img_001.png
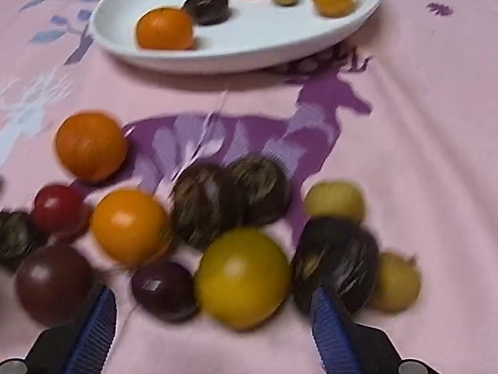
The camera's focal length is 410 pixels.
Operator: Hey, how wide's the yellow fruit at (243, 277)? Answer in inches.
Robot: The real-world width of the yellow fruit at (243, 277) is close to 1.4 inches.
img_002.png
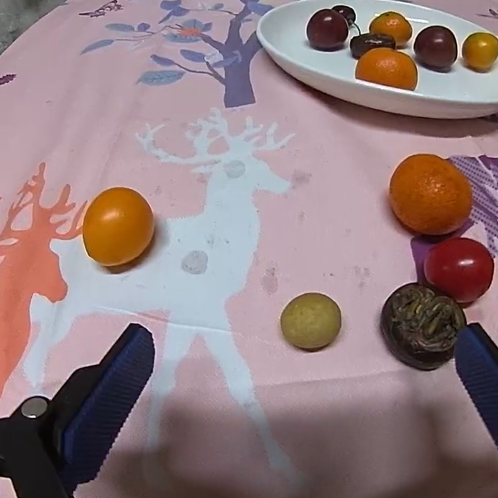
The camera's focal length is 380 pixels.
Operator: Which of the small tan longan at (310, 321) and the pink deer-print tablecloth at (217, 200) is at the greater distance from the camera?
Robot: Depth comparison of the small tan longan at (310, 321) and the pink deer-print tablecloth at (217, 200): the farther is the pink deer-print tablecloth.
